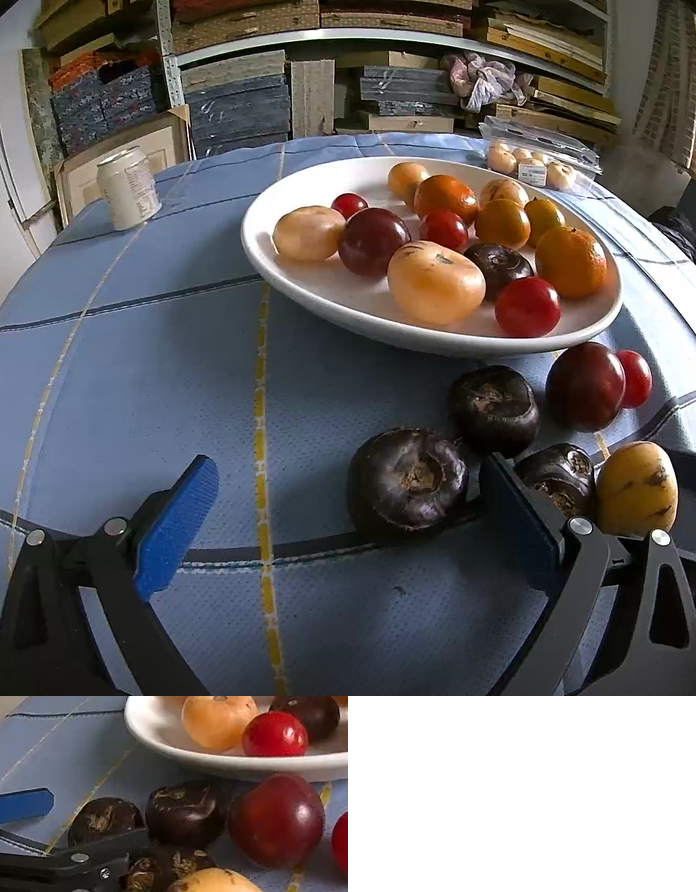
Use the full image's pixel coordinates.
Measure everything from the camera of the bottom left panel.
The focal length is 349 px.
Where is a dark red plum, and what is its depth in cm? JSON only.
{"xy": [276, 821], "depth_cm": 13.3}
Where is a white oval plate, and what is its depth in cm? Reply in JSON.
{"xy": [344, 767], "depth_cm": 14.2}
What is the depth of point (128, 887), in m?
0.145
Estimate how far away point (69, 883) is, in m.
0.113
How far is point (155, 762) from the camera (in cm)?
24.2
